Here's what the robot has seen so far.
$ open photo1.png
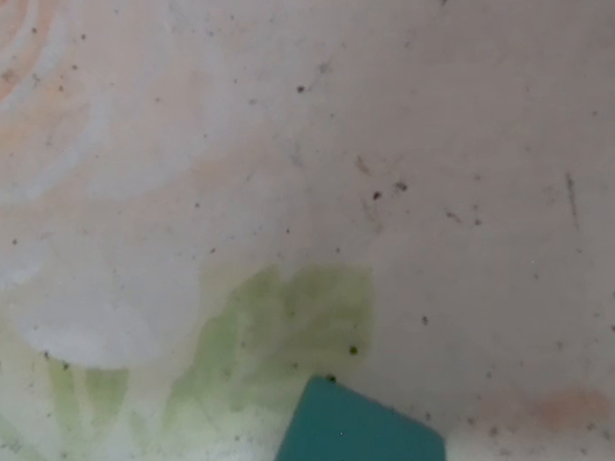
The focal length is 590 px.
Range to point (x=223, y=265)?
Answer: 122 millimeters
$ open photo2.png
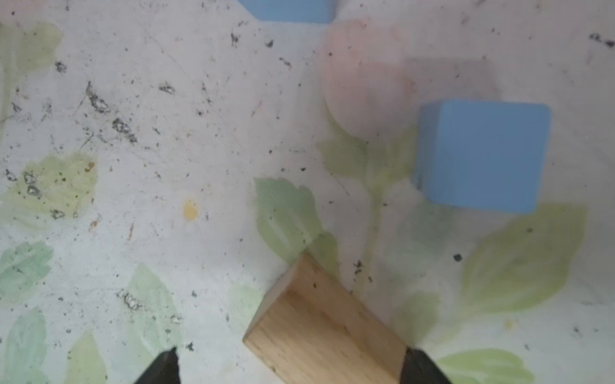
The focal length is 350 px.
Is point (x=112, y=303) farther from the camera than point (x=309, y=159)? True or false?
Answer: True
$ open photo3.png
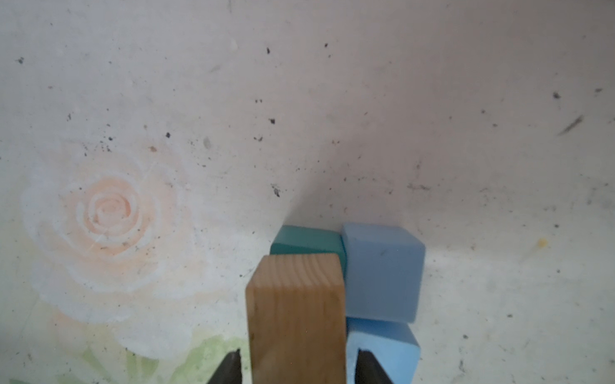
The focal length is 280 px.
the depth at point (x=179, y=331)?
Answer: 146 millimeters
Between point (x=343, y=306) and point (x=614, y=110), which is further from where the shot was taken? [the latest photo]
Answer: Point (x=614, y=110)
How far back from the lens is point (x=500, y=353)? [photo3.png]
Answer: 140 millimeters
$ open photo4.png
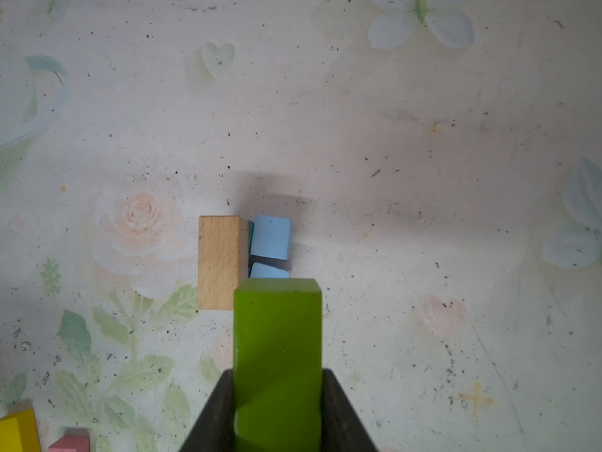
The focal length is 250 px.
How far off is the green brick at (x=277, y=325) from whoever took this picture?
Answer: 80 millimeters
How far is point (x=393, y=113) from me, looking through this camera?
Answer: 235 millimeters
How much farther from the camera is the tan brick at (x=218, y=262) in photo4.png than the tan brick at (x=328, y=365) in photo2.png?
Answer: 41 millimeters
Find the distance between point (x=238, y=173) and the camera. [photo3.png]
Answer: 136 millimeters
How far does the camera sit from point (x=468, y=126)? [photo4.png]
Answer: 232 millimeters
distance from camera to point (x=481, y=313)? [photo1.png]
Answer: 113 millimeters
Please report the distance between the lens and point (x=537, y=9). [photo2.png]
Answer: 121 millimeters
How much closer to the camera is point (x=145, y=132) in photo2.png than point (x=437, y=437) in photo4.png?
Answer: 62 millimeters
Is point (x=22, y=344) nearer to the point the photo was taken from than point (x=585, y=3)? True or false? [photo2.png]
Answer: False
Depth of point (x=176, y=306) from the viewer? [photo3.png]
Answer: 145 millimeters
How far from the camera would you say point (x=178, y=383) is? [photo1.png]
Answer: 129 millimeters
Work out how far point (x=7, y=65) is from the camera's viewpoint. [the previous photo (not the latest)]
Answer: 135 millimeters
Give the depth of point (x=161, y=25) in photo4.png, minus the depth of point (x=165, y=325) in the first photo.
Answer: 122 millimeters
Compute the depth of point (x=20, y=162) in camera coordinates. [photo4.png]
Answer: 239 millimeters
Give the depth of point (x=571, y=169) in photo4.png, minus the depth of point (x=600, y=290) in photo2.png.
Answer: 92 millimeters
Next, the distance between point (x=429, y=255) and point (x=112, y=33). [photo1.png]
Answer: 75 millimeters
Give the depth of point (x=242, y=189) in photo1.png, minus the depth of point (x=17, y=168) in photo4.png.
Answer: -121 millimeters
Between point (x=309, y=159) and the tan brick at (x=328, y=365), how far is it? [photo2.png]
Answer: 70 millimeters
